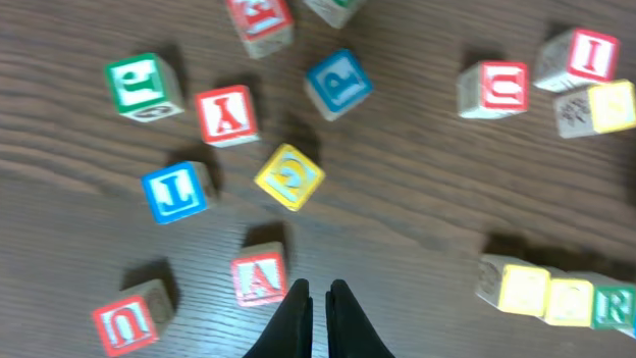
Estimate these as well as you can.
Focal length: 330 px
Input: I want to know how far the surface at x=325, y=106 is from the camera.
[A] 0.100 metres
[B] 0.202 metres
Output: B
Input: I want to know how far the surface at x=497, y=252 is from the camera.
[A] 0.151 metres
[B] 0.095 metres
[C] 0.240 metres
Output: C
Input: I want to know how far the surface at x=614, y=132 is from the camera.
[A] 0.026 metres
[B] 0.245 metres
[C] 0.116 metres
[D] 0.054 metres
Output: B
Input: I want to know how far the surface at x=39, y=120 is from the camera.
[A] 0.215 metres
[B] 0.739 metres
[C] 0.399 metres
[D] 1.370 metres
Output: A
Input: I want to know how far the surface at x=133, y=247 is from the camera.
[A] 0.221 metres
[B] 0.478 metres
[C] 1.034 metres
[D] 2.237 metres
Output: A
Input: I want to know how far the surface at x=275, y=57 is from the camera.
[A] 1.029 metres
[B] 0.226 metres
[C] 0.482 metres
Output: B
